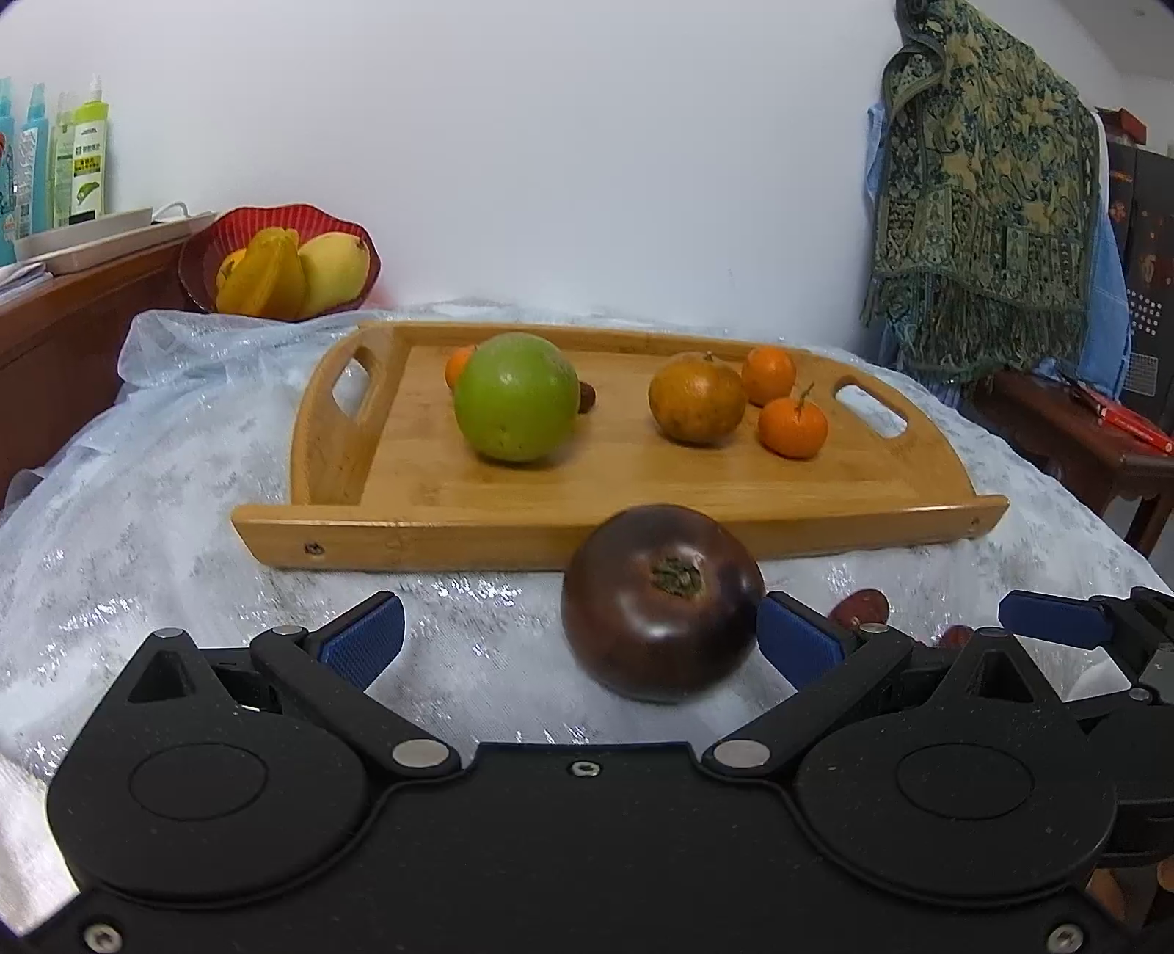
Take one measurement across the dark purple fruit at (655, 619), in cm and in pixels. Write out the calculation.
True span ≈ 6.3 cm
Opposite edges: (638, 700), (681, 507)
Apparent span = √((681 - 638)² + (700 - 507)²) = 198 px
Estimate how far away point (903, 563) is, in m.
0.233
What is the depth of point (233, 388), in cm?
32.0
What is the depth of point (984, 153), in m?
0.569
